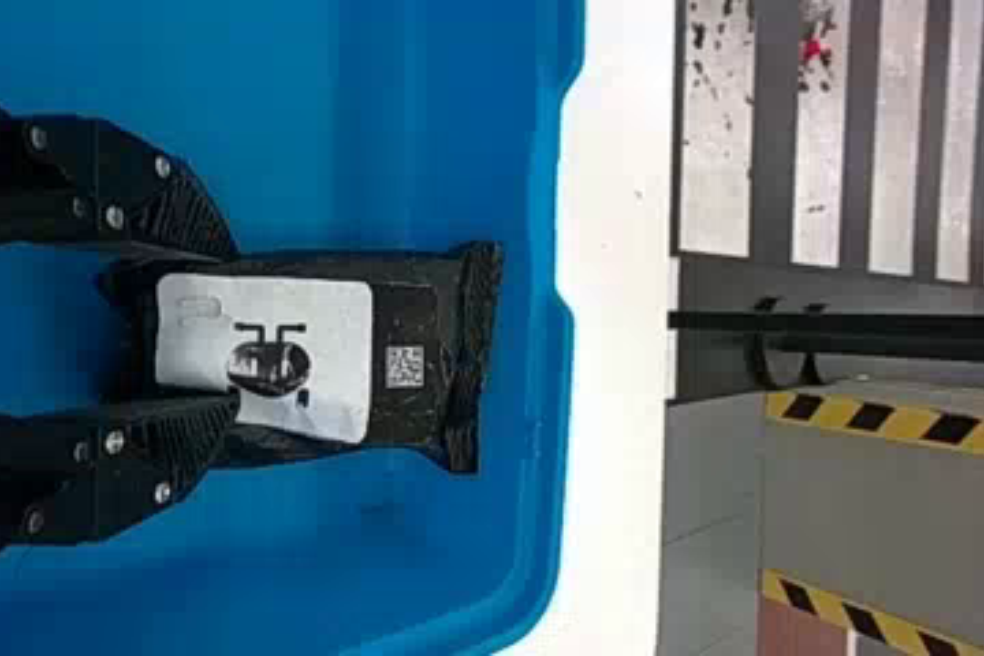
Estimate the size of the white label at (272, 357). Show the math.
True span ≈ 6.5 cm
Edges: (156, 352), (369, 362)
Span in pixels = √((369 − 156)² + (362 − 352)²) = 213 px
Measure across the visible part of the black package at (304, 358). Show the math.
True span ≈ 11.8 cm
Edges: (132, 358), (487, 358)
Span in pixels = 487 − 132 = 355 px
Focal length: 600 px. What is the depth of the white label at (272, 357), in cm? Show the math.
Depth = focal length × true span ÷ span in pixels = 600 × 6.5 ÷ 213 = 18.3 cm
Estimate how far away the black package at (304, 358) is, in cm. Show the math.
Depth = focal length × true span ÷ span in pixels = 600 × 11.8 ÷ 355 = 19.9 cm
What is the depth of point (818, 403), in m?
1.930
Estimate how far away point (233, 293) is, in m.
0.181
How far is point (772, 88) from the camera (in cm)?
197.1
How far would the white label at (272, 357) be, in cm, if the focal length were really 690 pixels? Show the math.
Depth = focal length × true span ÷ span in pixels = 690 × 6.5 ÷ 213 = 21.1 cm
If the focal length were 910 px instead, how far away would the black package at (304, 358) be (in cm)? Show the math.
Depth = focal length × true span ÷ span in pixels = 910 × 11.8 ÷ 355 = 30.2 cm
